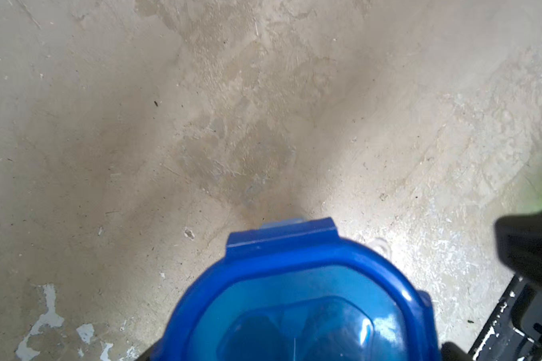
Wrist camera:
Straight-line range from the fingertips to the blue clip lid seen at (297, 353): 2 cm.
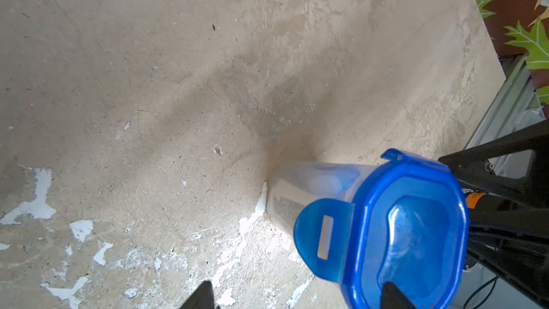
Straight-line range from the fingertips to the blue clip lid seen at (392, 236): 6 cm.
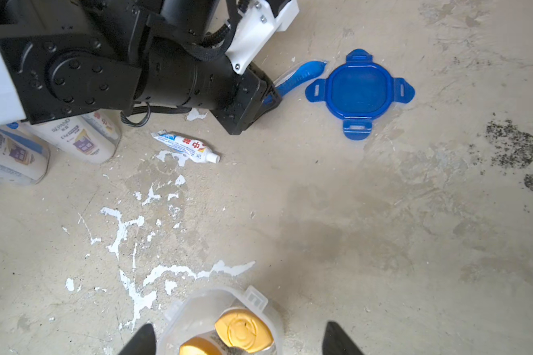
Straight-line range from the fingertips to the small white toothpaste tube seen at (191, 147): 30 cm.
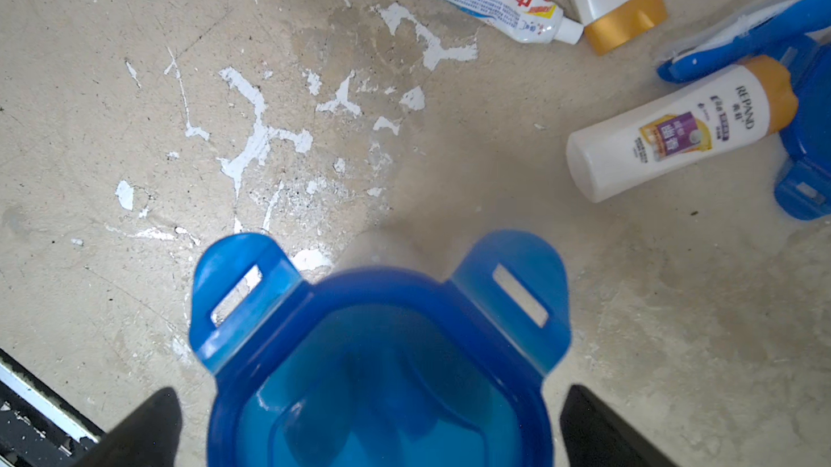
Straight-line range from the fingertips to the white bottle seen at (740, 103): 25 cm.
